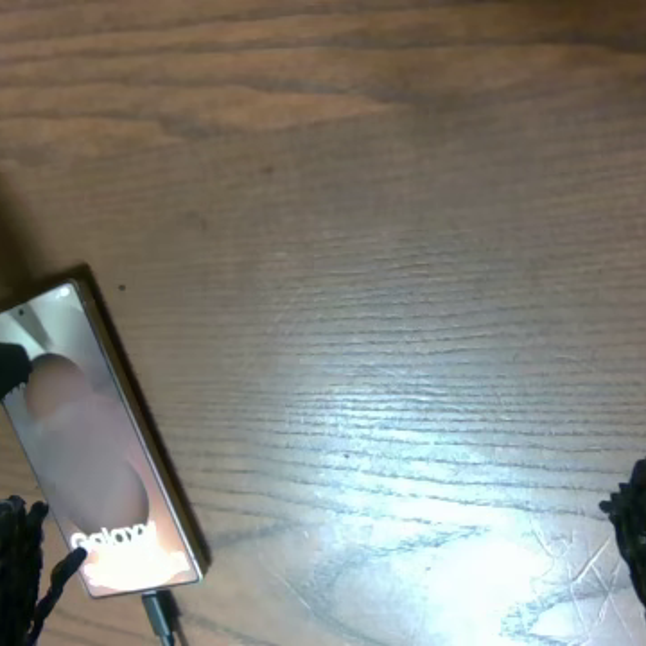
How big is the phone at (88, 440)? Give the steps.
True span ≈ 16.0 cm
Endpoints: (28, 299), (152, 590)
Span in the image = √((152 − 28)² + (590 − 299)²) = 316 px
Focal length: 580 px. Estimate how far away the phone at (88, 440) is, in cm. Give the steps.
Depth = focal length × true span / span in the image = 580 × 16.0 / 316 = 29.4 cm
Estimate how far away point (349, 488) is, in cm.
26.5
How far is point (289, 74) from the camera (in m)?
0.236
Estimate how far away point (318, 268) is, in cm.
24.9
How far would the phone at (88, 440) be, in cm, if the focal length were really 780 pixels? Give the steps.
Depth = focal length × true span / span in the image = 780 × 16.0 / 316 = 39.5 cm
